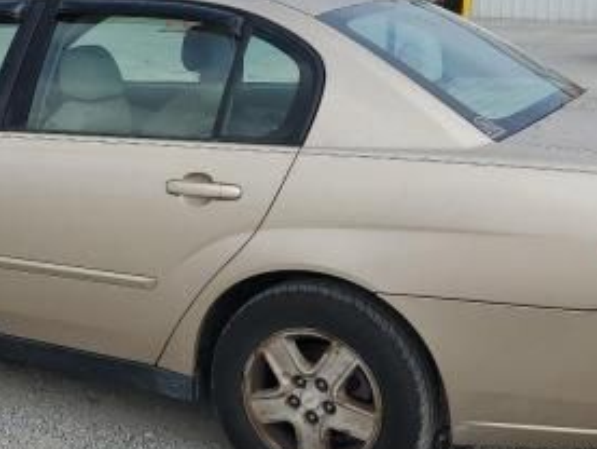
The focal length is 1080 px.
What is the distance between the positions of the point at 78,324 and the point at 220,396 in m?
0.55

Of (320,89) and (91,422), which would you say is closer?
(320,89)

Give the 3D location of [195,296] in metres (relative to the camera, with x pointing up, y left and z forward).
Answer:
(-0.22, 0.31, 3.26)

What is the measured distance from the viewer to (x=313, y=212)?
3081 millimetres

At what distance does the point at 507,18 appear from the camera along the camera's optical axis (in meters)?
28.7

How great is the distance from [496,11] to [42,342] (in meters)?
26.8

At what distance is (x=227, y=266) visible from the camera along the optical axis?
10.5ft

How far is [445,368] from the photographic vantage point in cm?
302

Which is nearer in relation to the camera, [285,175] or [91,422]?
[285,175]

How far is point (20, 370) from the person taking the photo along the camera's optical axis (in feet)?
13.8

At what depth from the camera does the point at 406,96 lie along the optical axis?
3151mm

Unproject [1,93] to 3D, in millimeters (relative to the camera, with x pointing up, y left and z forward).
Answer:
(450, 1021, 3643)

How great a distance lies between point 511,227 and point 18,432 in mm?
1845

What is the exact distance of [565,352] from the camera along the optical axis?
2904 mm

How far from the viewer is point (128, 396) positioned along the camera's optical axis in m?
4.03

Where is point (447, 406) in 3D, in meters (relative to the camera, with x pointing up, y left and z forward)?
(-0.51, -0.41, 3.11)

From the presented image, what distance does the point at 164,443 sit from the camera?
3652 millimetres

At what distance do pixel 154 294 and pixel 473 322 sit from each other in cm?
98

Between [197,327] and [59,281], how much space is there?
1.69ft

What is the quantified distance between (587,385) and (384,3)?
156cm

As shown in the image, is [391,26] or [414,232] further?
[391,26]
